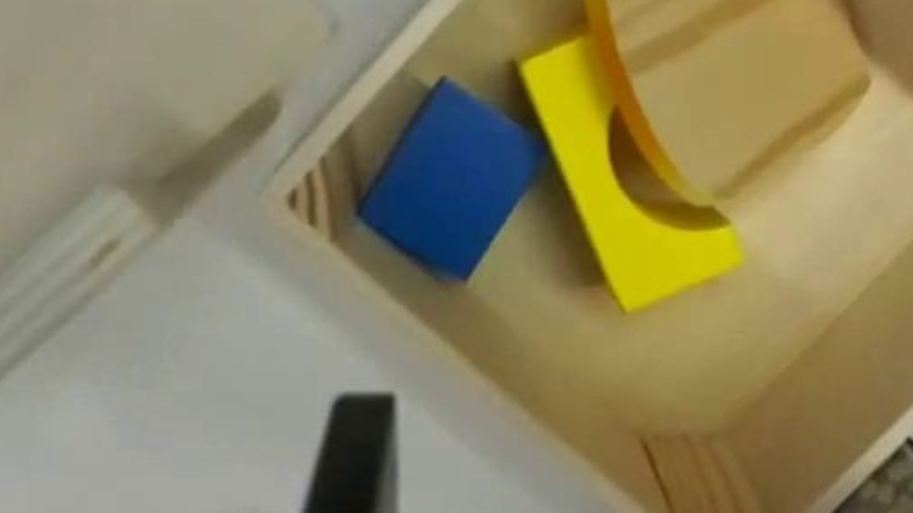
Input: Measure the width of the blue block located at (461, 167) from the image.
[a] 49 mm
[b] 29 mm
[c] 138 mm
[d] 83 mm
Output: b
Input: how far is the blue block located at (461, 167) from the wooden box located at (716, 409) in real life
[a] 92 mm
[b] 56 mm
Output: a
